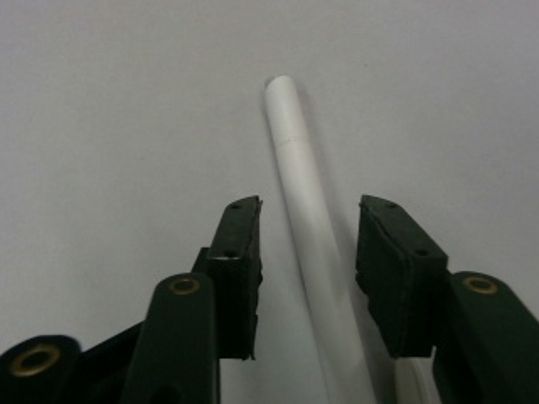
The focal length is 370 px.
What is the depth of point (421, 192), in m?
0.126
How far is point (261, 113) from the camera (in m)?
0.142
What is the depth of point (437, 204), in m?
0.124
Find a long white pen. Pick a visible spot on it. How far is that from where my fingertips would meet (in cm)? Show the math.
Where the fingertips would meet: at (307, 223), depth: about 11.2 cm
Long white pen: at (346, 367), depth: about 10.3 cm
Ahead = object depth - fingertip depth = 10.3 - 11.2 = -0.9 cm
Right of the fingertips: about 1.0 cm
Down from the fingertips: about 4.0 cm
Total distance = sqrt(ahead^2 + right^2 + down^2) = sqrt((-0.9)^2 + 1.0^2 + 4.0^2) = 4.2 cm
